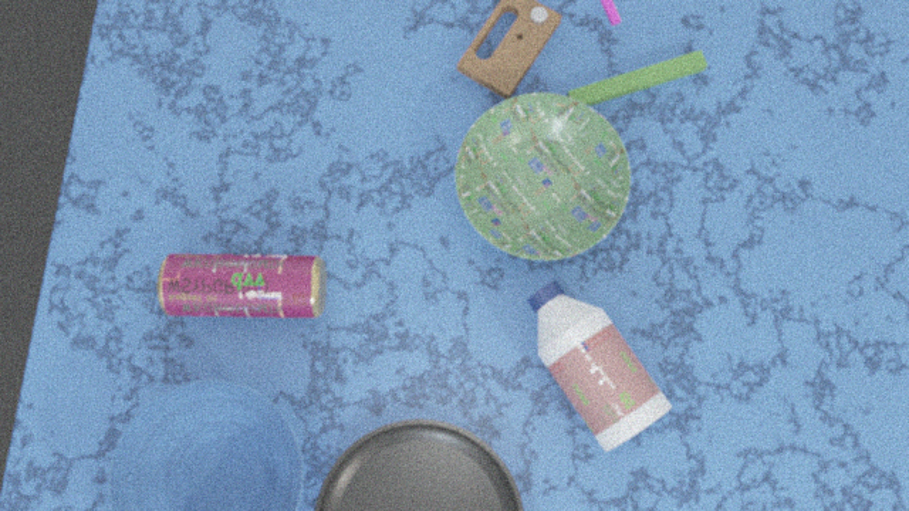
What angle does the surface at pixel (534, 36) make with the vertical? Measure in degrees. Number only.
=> 90
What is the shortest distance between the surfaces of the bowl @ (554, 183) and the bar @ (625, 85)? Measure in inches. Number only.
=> 0.8
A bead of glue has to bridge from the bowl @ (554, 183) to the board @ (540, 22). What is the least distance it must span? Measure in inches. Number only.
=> 1.0
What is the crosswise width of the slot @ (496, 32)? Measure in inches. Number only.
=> 0.7
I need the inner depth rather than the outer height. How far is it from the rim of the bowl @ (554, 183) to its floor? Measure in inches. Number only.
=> 1.4
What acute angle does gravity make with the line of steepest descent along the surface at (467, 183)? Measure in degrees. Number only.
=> 39
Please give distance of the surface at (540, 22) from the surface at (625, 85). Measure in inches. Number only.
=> 3.8
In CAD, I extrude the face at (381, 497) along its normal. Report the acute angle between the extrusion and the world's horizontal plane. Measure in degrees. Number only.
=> 90
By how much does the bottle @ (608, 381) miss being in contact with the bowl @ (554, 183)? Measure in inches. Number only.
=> 0.7
